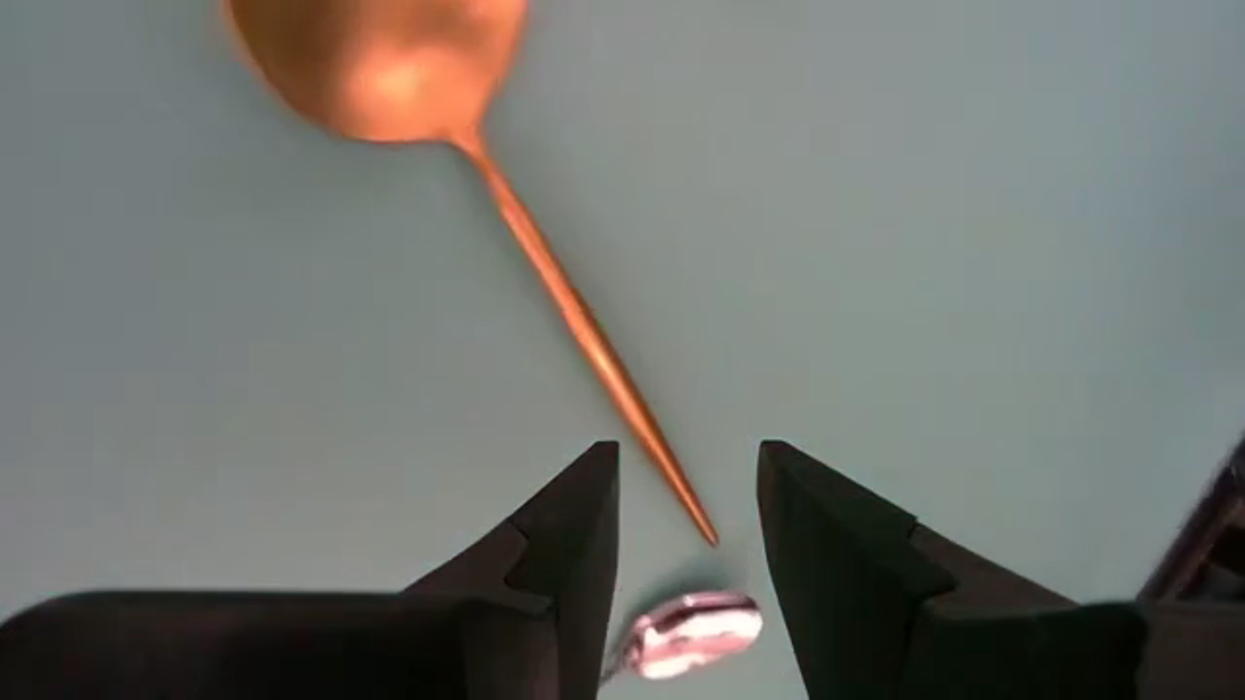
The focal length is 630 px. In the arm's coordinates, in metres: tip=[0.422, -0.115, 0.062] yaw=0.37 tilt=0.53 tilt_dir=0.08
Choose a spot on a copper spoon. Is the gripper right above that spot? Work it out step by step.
Copper spoon: at (510, 212)
Where the gripper would land: (550, 333)
Gap right in the image ≈ -0.007 m
Gap up in the image ≈ 0.032 m
Image right, in the arm's axes = (cos(yaw), sin(yaw)) = (cos(0.37), sin(0.37)) = (0.932, 0.362)
Image up, in the arm's axes = (-sin(yaw), cos(yaw)) = (-0.362, 0.932)
Move = gap right * image right + gap up * image up = -0.007 * (0.932, 0.362) + 0.032 * (-0.362, 0.932) = (-0.018, 0.027) m
New position = tip + move = (0.422, -0.115) + (-0.018, 0.027) = (0.404, -0.088) m
Distance to move = sqrt((-0.018)^2 + 0.027^2) = 0.032 m
Lined up (within 0.02 m)? 0.032 >= 0.02, so no
